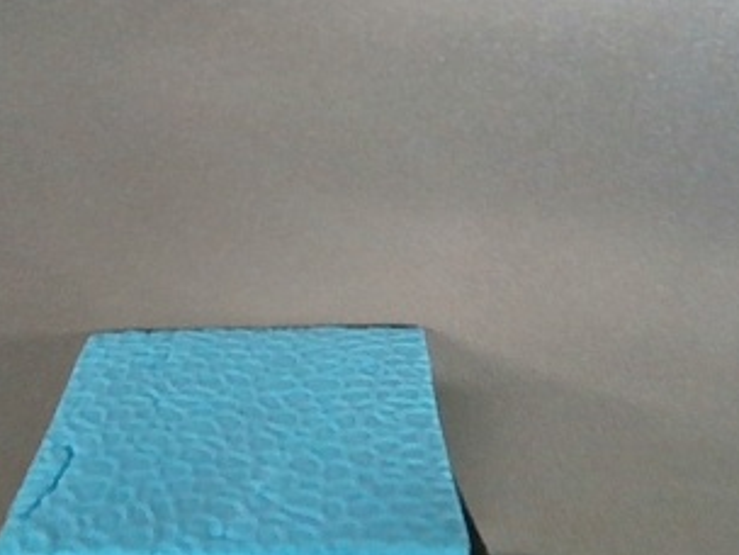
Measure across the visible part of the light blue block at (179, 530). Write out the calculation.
True size ~ 5.6 cm
Edge pixels: (3, 530), (465, 530)
Size in the image = 465 - 3 = 462 px
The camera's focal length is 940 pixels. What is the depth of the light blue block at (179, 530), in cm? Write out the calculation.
Distance from the camera = focal length * true size / size in the image = 940 * 5.6 / 462 = 11.4 cm
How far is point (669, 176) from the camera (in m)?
0.16
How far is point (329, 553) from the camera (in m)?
0.11
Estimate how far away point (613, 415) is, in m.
0.17
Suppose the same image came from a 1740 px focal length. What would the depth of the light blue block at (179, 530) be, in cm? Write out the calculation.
Distance from the camera = focal length * true size / size in the image = 1740 * 5.6 / 462 = 21.1 cm
